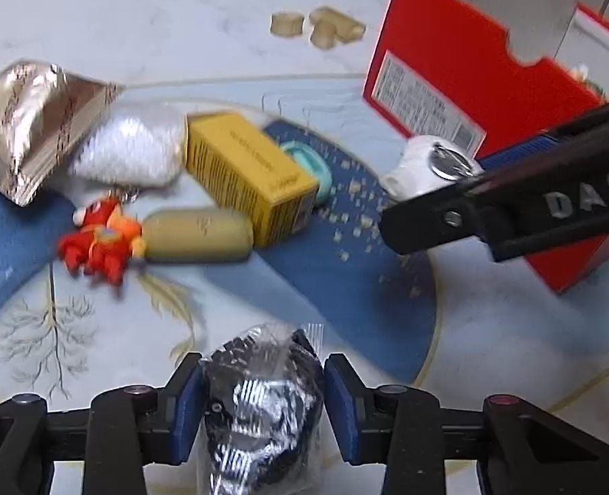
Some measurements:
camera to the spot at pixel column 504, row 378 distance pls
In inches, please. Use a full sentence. The spot at pixel column 504, row 378 appears at a camera distance of 9.0 in.
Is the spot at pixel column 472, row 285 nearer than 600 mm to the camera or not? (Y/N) Y
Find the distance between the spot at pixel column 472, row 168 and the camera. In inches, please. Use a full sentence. In this image, the depth of the spot at pixel column 472, row 168 is roughly 8.1 in.
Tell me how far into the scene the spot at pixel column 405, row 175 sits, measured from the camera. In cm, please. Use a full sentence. Measured from the camera, the spot at pixel column 405, row 175 is 20.0 cm away.
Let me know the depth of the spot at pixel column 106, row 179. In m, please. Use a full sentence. The spot at pixel column 106, row 179 appears at a camera distance of 0.245 m.
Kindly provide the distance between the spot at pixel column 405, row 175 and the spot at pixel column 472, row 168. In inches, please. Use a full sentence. The actual distance between the spot at pixel column 405, row 175 and the spot at pixel column 472, row 168 is close to 1.2 in.
